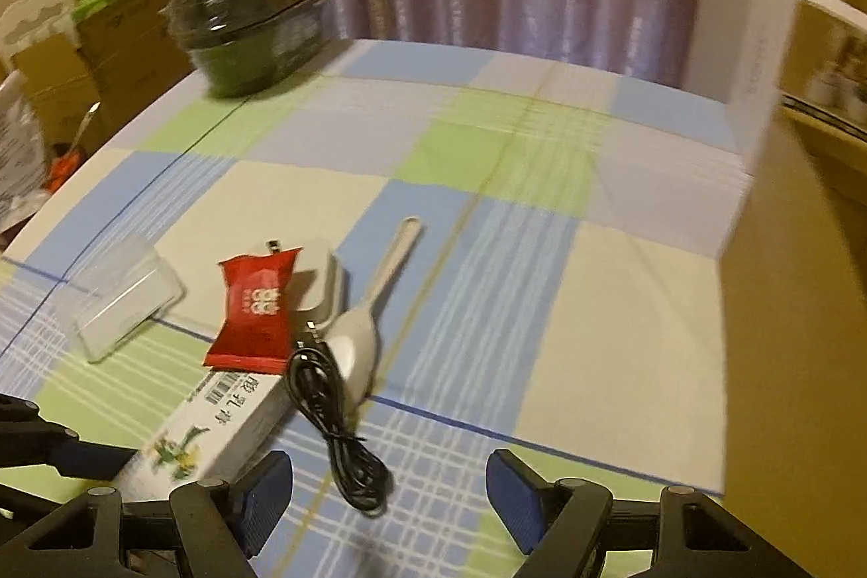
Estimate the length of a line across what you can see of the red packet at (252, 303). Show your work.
Real size ~ 6.1 cm
Edge pixels: (246, 371), (257, 256)
Apparent size = sqrt((257 - 246)**2 + (371 - 256)**2) = 116 px
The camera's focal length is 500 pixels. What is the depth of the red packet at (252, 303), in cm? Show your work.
Distance from the camera = focal length * real size / apparent size = 500 * 6.1 / 116 = 26.3 cm
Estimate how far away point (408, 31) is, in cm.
124.8
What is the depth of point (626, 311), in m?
0.271
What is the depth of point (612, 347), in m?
0.259
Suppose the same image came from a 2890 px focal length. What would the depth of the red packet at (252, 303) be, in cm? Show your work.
Distance from the camera = focal length * real size / apparent size = 2890 * 6.1 / 116 = 152.0 cm
